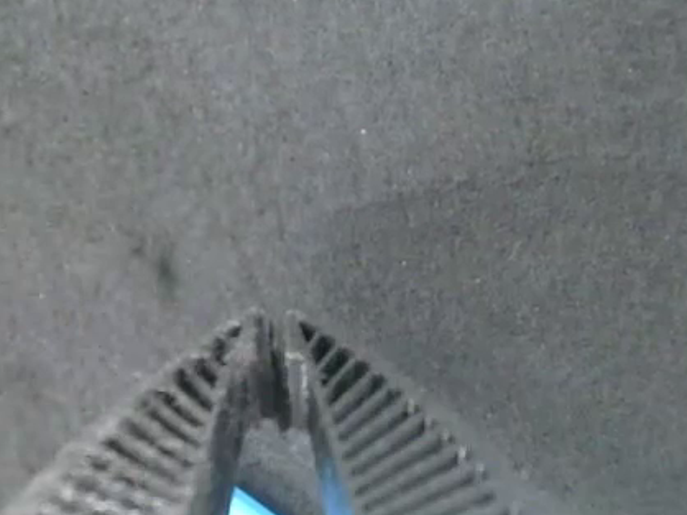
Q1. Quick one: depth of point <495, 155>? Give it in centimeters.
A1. 15.1 centimeters.

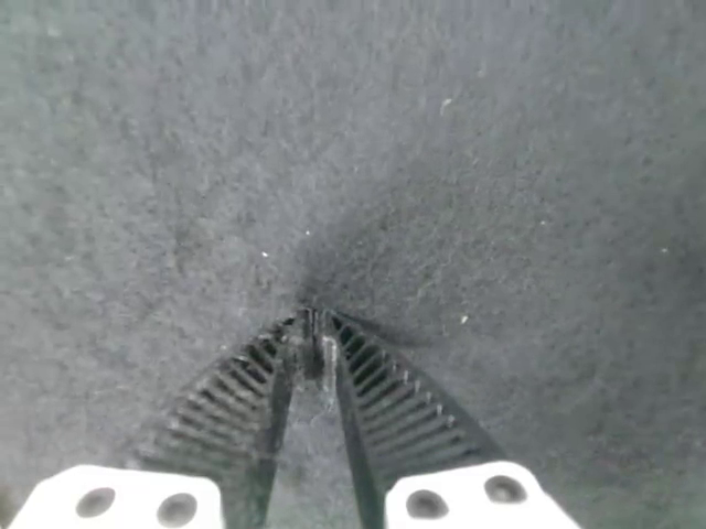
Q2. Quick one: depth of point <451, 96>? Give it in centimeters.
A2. 10.0 centimeters.

